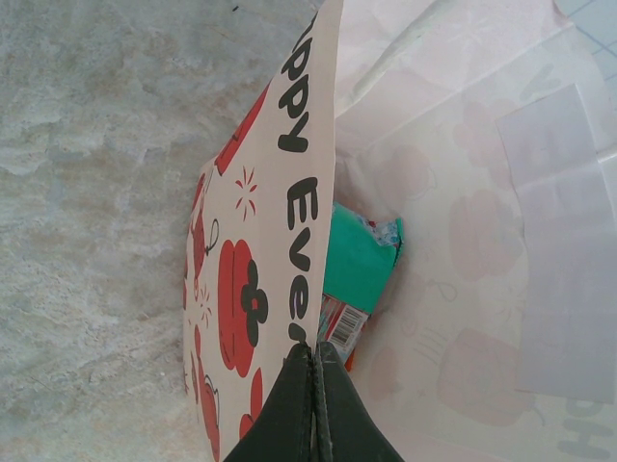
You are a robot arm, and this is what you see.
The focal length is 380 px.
Direction to move the gripper sideways, away from the barcode located at x=342, y=328: left.
To come in line with the gripper, the teal packet located at x=359, y=261 has to travel across the image to the left.
